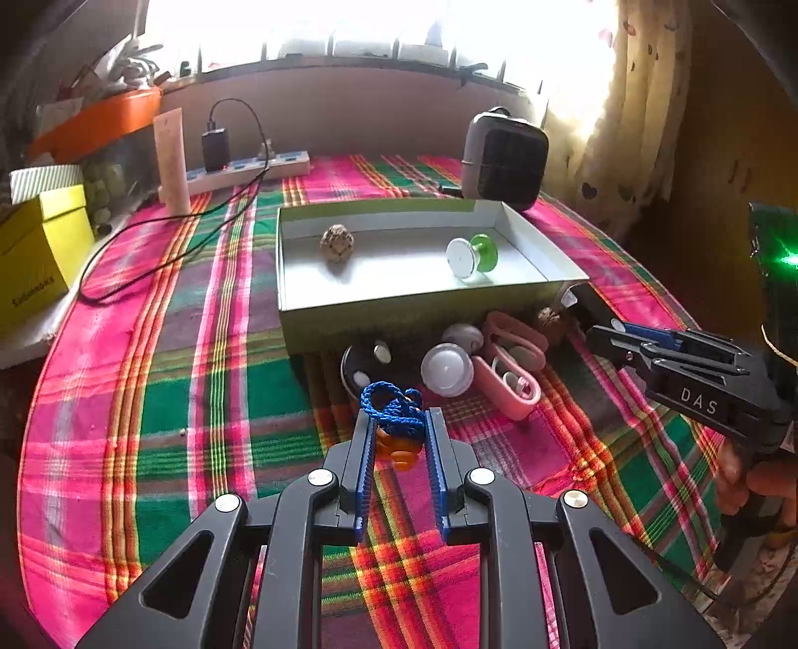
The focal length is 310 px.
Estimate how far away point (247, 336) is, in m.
0.186
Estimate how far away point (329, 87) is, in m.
0.460
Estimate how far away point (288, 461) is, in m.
0.136
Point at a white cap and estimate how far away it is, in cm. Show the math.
Location: (447, 368)
Endpoints: (424, 357), (470, 382)
Span in the image = √((470 - 424)² + (382 - 357)²) = 52 px
Real span ≈ 2.9 cm
Distance = focal length · real span / span in the image = 310 · 2.9 / 52 = 17.3 cm
